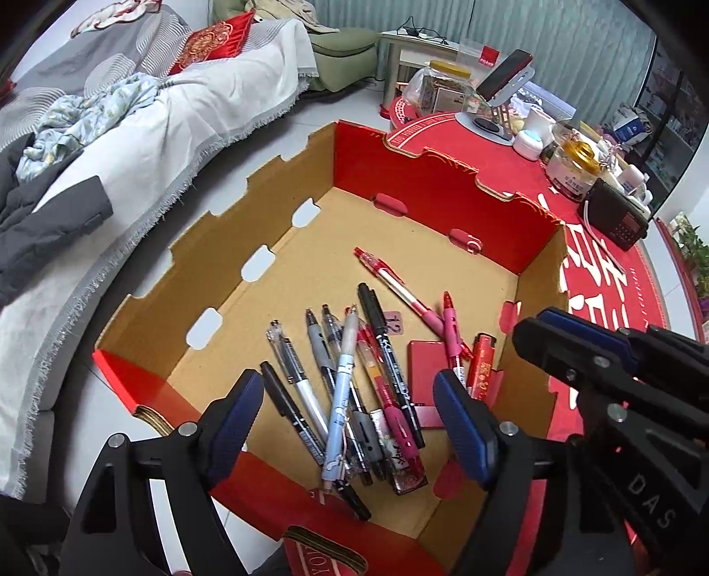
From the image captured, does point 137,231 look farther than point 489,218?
Yes

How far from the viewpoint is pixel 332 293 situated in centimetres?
23.5

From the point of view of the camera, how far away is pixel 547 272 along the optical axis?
189mm

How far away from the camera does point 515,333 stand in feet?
0.341

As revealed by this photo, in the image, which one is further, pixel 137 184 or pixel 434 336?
pixel 137 184

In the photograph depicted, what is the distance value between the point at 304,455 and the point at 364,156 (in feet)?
0.900

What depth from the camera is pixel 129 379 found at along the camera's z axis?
11.9 centimetres

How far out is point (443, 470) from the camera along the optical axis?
6.58 inches

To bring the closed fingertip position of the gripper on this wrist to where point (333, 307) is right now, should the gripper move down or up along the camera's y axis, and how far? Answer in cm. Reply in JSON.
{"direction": "up", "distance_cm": 3.0}

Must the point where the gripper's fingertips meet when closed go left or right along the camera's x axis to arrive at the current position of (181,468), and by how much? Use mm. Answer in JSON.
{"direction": "left", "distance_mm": 42}

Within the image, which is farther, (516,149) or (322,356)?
(516,149)

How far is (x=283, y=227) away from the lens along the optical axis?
257mm

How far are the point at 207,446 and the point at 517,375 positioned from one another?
0.196 meters

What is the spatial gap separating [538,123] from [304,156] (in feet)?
1.681

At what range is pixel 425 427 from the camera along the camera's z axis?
17.7 centimetres

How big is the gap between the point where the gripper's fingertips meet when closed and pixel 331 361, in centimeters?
6.8

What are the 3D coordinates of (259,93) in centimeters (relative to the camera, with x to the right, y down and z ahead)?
(-35.1, -82.9, 80.3)

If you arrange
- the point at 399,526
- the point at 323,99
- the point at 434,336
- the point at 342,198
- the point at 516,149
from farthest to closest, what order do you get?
the point at 323,99, the point at 516,149, the point at 342,198, the point at 434,336, the point at 399,526

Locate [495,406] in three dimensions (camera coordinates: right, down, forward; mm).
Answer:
(113, 80, 175)

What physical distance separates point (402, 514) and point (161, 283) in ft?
0.769

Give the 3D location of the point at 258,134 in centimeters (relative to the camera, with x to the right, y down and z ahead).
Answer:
(-45.6, -86.3, 115.2)

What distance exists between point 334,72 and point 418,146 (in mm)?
1376

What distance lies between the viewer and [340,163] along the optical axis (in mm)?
270

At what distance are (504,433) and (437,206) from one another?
0.236 meters

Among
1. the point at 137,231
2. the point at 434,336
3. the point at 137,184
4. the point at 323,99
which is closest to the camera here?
the point at 434,336

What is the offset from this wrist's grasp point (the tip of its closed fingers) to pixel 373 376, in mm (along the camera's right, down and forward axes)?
(19, 19, 60)

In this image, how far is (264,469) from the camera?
15.3 cm
